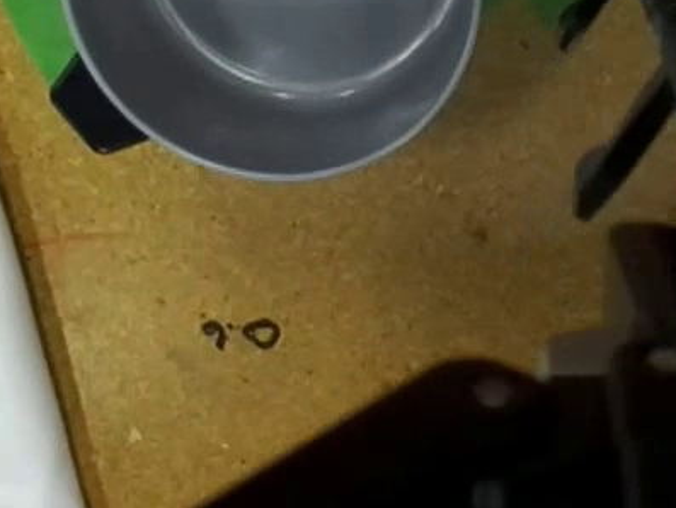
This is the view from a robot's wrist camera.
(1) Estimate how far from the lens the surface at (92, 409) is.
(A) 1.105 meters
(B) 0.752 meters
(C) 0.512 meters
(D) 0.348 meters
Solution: C
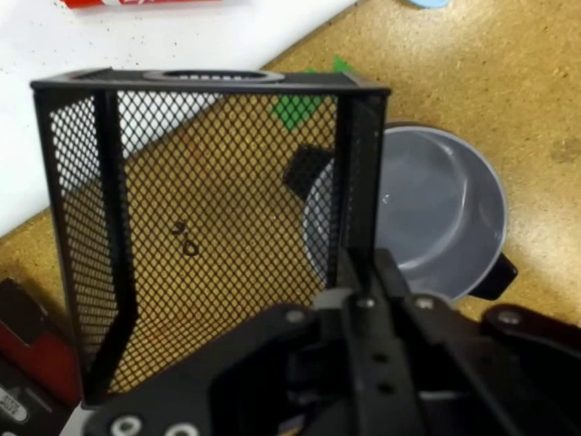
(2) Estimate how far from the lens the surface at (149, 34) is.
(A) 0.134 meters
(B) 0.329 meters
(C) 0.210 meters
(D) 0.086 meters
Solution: B
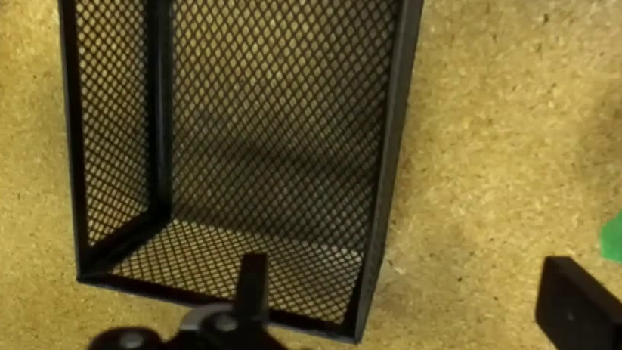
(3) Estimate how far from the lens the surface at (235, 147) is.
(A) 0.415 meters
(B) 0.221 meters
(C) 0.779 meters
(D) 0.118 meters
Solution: B
